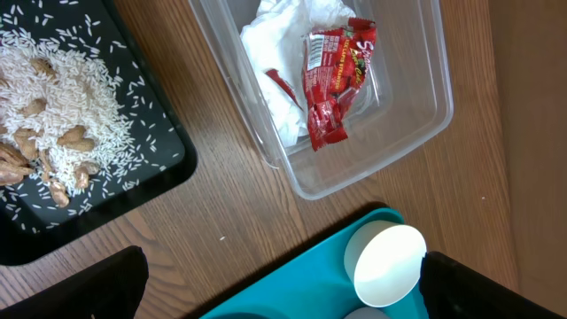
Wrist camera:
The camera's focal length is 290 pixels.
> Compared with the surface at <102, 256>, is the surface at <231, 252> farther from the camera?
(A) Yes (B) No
A
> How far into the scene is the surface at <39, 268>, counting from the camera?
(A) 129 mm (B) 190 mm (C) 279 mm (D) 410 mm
C
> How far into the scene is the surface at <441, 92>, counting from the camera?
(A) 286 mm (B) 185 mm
A
